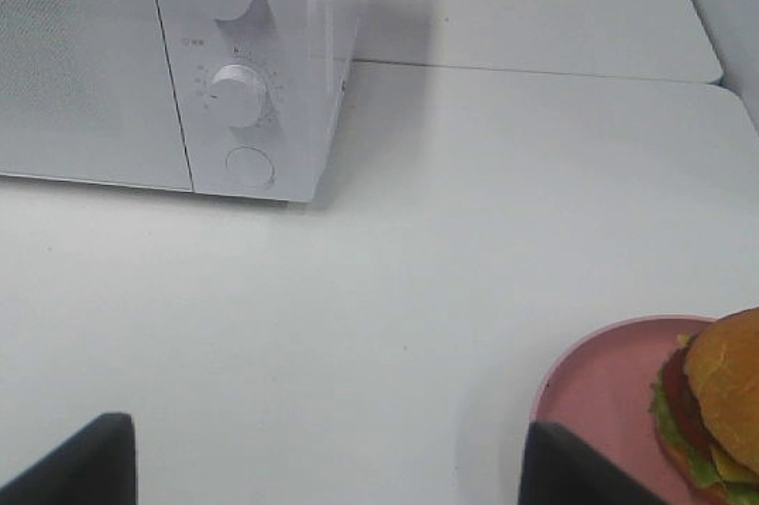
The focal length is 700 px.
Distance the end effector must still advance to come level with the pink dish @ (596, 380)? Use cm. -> 25.0 centimetres from the fingertips.
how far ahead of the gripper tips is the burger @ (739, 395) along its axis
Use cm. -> It's 16.4 centimetres.
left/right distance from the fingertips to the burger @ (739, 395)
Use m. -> Just about 0.177 metres to the right.
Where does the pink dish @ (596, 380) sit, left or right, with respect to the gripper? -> Right, as far as I can tell.
